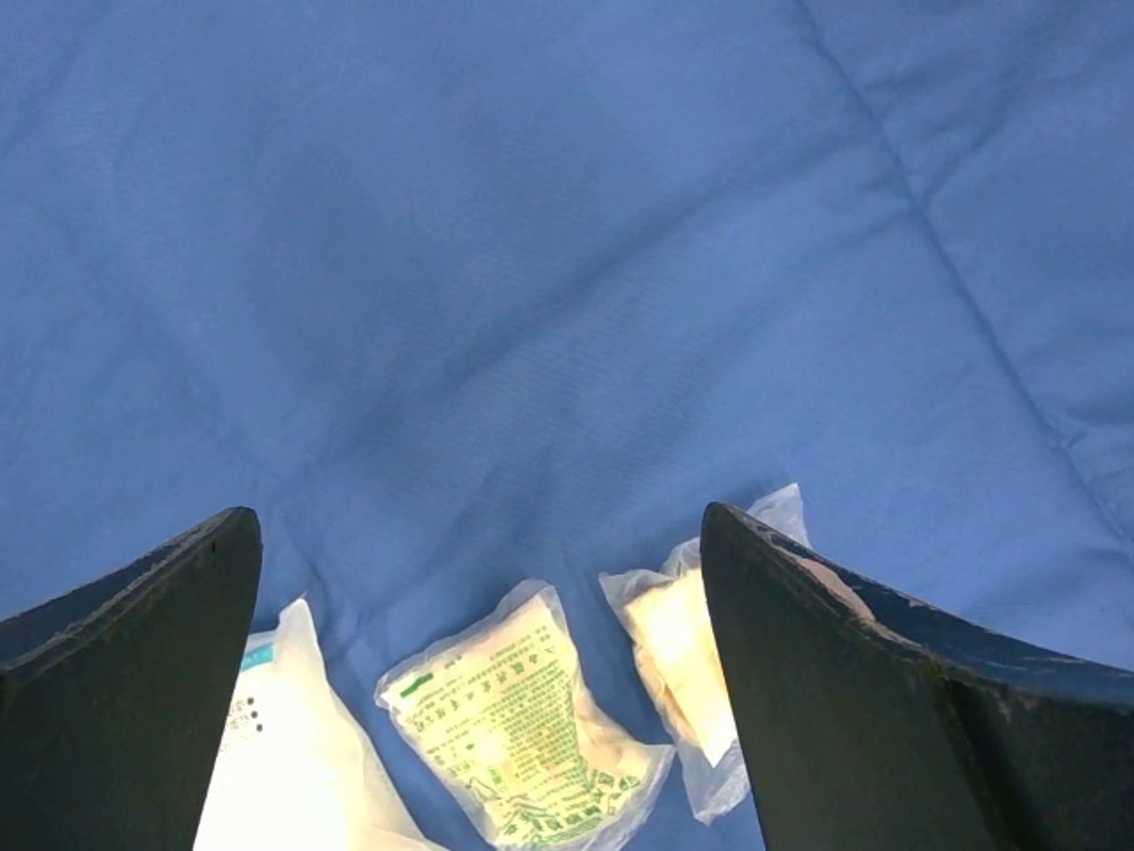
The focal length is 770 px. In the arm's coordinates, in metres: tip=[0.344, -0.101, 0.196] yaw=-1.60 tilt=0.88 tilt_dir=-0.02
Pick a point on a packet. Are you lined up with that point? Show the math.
Packet: at (544, 770)
Where the gripper would land, going straight down: (483, 469)
Offset right in the image ~ 0.023 m
Offset up in the image ~ -0.117 m
Image right, in the arm's axes = (cos(yaw), sin(yaw)) = (cos(-1.60), sin(-1.60)) = (-0.029, -1.000)
Image up, in the arm's axes = (-sin(yaw), cos(yaw)) = (1.000, -0.029)
Move = offset right * image right + offset up * image up = 0.023 * (-0.029, -1.000) + (-0.117) * (1.000, -0.029) = (-0.118, -0.020) m
Target = tip + move = (0.344, -0.101) + (-0.118, -0.020) = (0.226, -0.121) m
Distance to move = sqrt((-0.118)**2 + (-0.020)**2) = 0.120 m
Lined up (within 0.02 m)? 0.120 >= 0.02, so no
